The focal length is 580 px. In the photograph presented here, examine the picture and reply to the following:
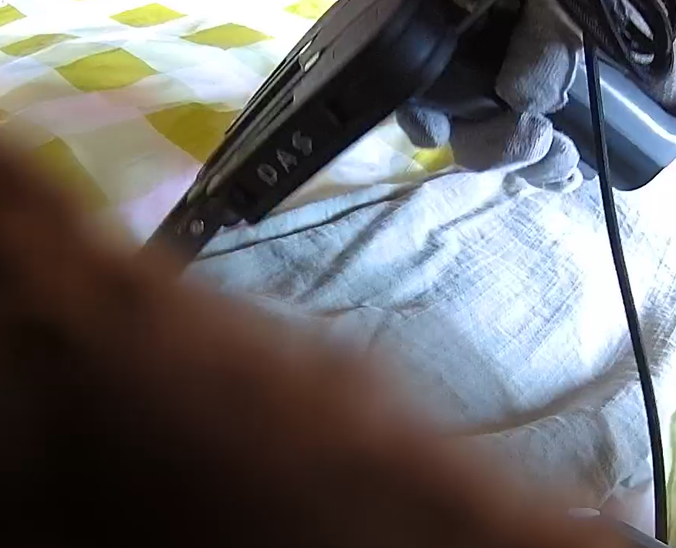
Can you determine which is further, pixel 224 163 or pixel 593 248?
pixel 593 248

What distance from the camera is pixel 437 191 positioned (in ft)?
1.037

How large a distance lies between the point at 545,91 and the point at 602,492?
13.5 cm

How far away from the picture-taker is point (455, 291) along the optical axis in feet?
0.808

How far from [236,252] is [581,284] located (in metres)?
0.162

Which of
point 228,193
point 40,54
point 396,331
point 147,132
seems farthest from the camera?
point 40,54

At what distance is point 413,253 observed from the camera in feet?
0.865

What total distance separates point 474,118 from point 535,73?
3.5 cm

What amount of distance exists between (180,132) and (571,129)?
209mm

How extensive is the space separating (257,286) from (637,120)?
0.164 metres

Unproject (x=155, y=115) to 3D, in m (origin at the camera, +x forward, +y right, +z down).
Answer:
(0.319, -0.106, -0.095)

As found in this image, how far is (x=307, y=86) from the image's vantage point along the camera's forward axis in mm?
147

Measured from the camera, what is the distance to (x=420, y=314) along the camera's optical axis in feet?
0.765

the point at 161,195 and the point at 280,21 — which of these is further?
the point at 280,21

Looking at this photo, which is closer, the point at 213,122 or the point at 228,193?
the point at 228,193

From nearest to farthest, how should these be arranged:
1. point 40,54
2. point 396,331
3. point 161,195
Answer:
point 396,331, point 161,195, point 40,54

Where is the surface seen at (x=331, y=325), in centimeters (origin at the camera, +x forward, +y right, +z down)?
(22.0, -0.2, 2.0)

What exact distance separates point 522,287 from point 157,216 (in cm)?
16.9

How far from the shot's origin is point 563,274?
26.7cm

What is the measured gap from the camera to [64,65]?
0.369 meters

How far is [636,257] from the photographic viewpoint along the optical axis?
0.283m

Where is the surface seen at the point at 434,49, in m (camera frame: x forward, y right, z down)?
(0.135, 0.024, -0.056)

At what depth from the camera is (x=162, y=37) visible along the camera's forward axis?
1.423 feet
